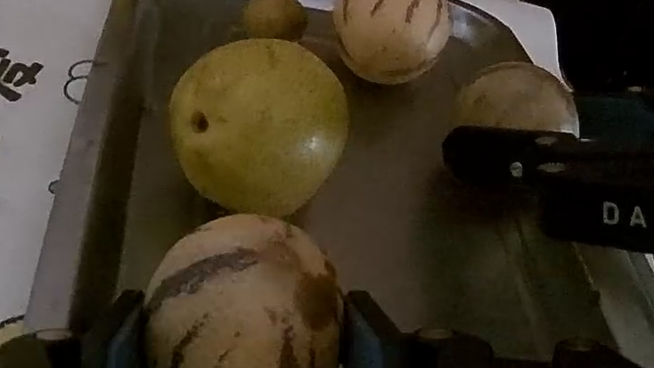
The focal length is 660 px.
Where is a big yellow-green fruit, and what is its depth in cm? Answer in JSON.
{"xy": [258, 127], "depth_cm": 17.8}
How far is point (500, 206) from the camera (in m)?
0.24
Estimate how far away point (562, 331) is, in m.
0.20
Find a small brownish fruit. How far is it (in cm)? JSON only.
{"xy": [274, 16], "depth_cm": 27.8}
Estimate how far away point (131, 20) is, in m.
0.27
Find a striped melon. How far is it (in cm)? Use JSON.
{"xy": [243, 326], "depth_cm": 12.8}
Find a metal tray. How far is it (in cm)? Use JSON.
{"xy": [96, 170], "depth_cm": 19.5}
